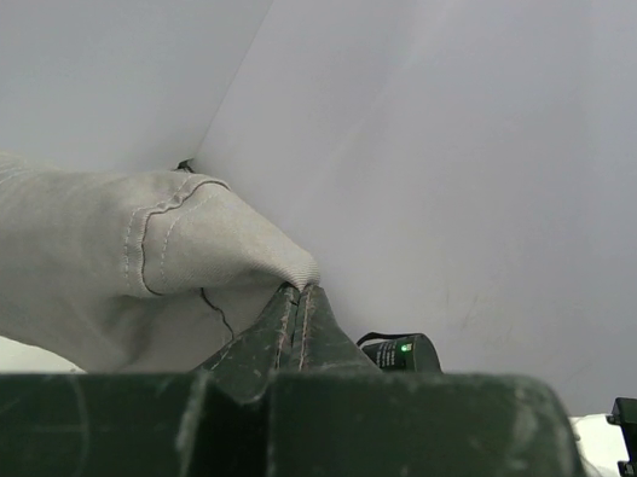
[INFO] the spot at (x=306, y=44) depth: 0.781 m.
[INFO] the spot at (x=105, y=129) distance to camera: 0.734 m.
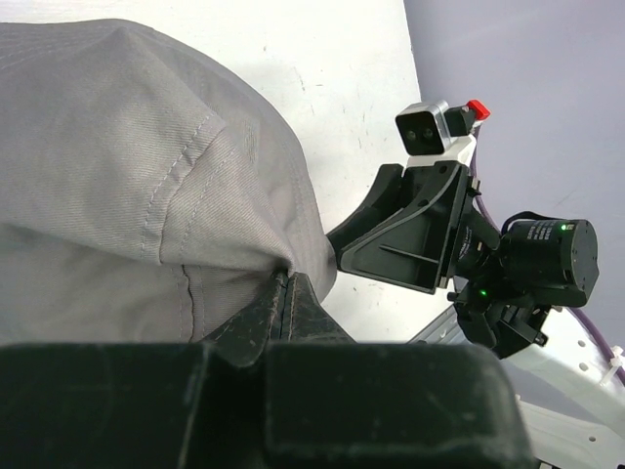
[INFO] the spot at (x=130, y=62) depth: 0.156 m.
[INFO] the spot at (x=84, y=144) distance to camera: 0.146 m.
